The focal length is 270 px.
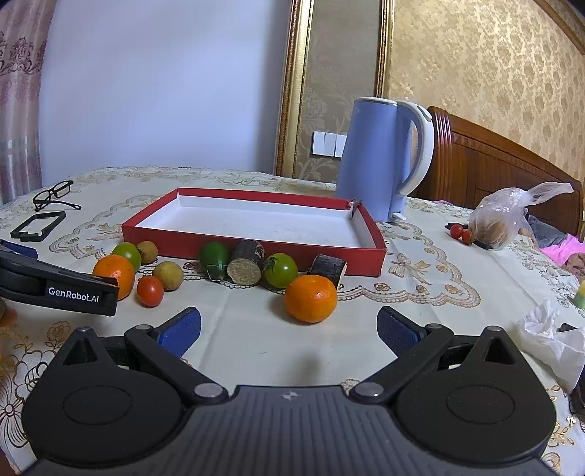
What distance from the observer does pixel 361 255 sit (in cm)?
28.8

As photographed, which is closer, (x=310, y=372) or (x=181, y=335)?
(x=181, y=335)

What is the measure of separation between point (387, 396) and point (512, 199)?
1.685ft

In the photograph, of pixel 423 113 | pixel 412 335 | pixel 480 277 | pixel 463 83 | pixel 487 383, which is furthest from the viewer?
pixel 463 83

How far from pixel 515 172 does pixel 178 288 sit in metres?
1.600

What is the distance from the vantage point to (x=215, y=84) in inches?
36.54

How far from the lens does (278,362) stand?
18.1 centimetres

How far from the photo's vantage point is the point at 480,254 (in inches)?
15.76

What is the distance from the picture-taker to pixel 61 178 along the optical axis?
96.9cm

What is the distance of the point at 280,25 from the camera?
84.4 cm

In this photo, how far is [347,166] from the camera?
50.2 cm

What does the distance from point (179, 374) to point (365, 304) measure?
220 millimetres

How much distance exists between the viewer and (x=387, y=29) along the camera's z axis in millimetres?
798

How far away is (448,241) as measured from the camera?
1.437 feet

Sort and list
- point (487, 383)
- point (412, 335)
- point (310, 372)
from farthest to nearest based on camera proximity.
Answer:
point (310, 372) > point (412, 335) > point (487, 383)

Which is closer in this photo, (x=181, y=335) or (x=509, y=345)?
(x=509, y=345)

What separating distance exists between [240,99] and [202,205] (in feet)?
2.350

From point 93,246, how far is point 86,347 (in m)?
0.297

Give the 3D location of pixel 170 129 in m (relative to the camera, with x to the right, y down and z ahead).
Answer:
(-0.481, -0.467, 0.979)

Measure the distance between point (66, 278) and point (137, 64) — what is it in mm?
1179

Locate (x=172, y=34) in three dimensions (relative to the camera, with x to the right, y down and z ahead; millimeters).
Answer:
(-481, -865, 809)

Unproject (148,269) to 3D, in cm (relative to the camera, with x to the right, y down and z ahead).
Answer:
(-15.3, 2.8, 27.2)

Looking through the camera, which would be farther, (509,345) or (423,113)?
(423,113)
